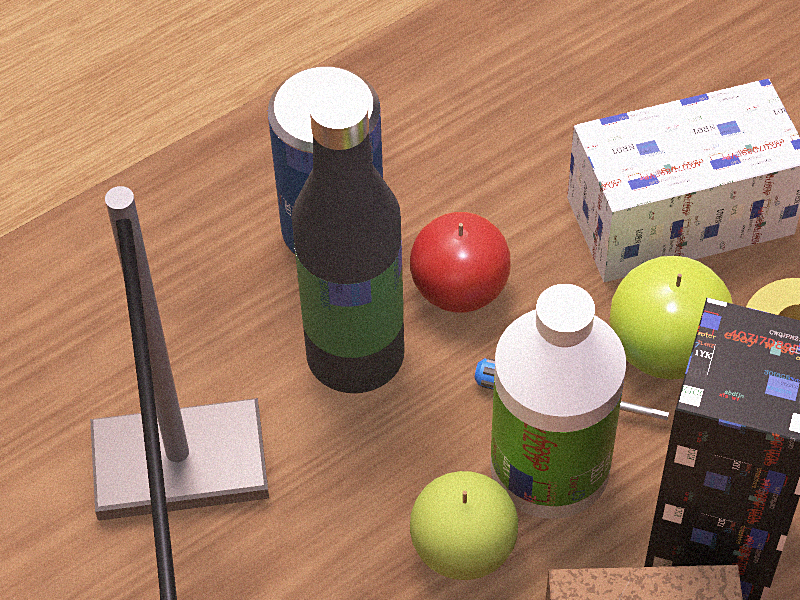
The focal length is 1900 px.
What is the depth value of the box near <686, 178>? 1135 millimetres.
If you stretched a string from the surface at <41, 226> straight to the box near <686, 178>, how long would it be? 409 millimetres.
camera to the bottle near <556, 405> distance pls 995 millimetres.
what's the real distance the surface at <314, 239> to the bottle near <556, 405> 158 millimetres.
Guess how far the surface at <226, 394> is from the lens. 1143 millimetres.
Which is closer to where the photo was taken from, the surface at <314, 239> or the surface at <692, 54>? The surface at <314, 239>.
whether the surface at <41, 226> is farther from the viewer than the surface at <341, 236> Yes.
